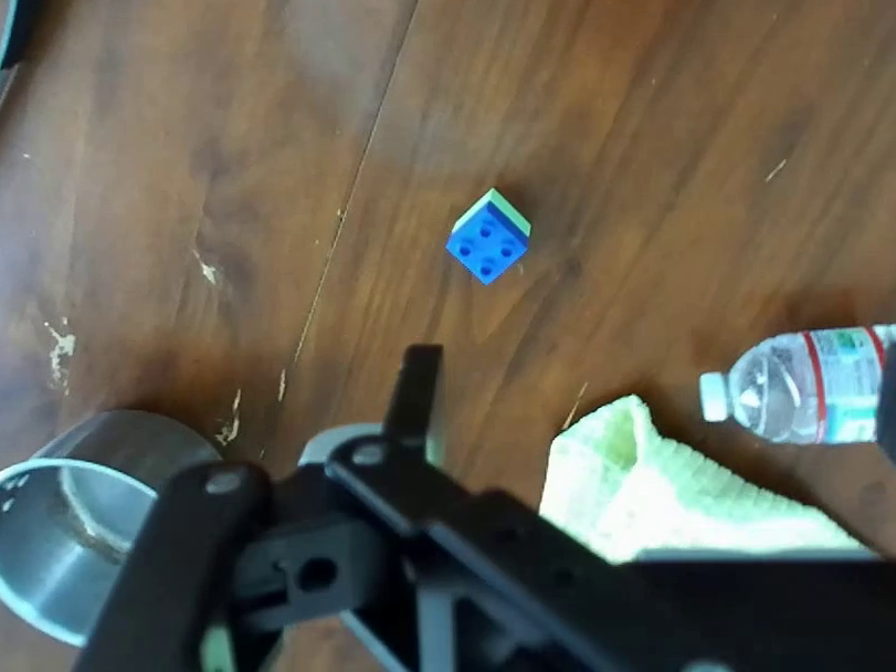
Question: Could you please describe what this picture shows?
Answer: A black gripper is seen above a worn wooden surface with stacked blue and green toy bricks, a round metal container, a pale green cloth and a plastic bottle.

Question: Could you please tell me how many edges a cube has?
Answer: Twelve edges

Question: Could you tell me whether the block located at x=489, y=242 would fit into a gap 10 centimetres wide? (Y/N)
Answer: Y

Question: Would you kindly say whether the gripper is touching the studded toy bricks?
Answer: No, it isn't touching them.

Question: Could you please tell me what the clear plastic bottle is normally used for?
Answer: It is normally used for holding water or another drink.

